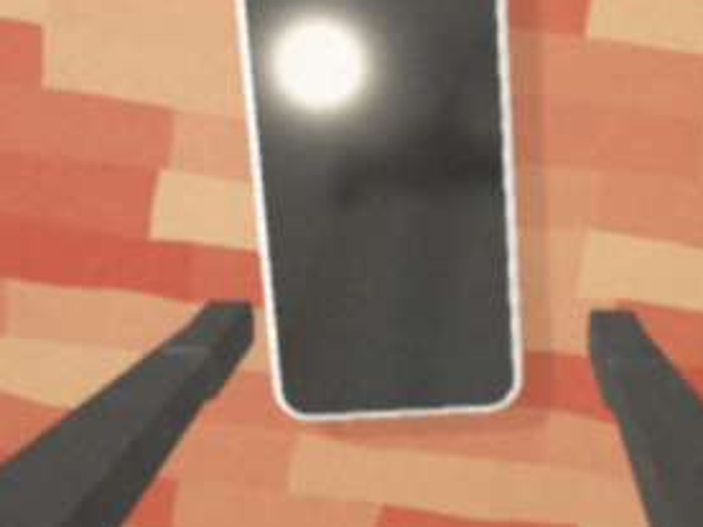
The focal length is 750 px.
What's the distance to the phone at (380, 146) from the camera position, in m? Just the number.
0.193
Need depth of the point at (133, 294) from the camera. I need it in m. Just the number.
0.223
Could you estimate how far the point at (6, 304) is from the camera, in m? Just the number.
0.229
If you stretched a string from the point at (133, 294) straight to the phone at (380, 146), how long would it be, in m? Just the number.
0.083
